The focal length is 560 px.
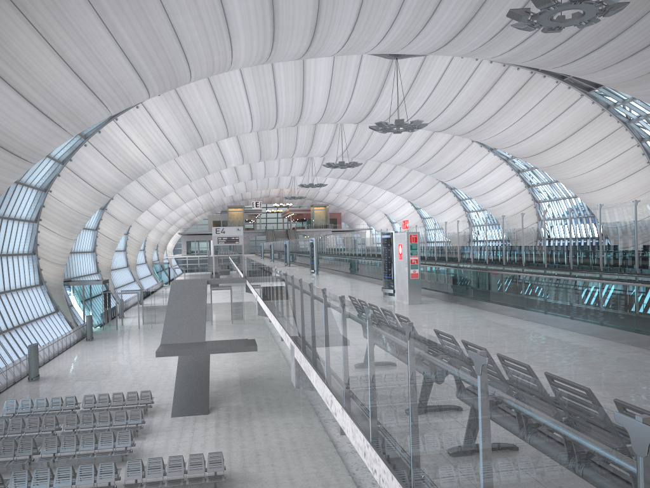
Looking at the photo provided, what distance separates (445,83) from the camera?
41.7 metres

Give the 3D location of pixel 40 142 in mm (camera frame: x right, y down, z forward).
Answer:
(-12398, -4437, 24515)

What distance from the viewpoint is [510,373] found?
86.9 inches

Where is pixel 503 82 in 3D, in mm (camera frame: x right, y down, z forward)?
(13200, -11887, 41584)

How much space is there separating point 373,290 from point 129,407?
10.9 meters

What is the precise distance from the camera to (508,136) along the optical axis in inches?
1873

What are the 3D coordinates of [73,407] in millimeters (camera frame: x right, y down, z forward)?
(-9763, 6356, 21890)

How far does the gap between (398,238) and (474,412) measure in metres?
12.3

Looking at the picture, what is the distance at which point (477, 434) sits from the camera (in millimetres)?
2516

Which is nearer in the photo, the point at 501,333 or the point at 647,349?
the point at 647,349

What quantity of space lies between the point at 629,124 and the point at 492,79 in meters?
11.6

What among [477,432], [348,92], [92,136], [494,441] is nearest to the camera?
[494,441]

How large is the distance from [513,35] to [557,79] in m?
14.5

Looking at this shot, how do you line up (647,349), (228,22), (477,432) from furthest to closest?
(228,22) → (647,349) → (477,432)

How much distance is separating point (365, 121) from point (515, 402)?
1854 inches

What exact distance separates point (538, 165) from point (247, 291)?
33.9 m

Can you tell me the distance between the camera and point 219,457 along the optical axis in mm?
15741

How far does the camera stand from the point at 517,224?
14.2 metres

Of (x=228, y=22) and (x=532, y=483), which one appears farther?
(x=228, y=22)

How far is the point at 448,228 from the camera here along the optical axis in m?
18.5

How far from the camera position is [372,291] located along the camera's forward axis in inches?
720

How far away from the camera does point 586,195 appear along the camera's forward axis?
51.0 meters
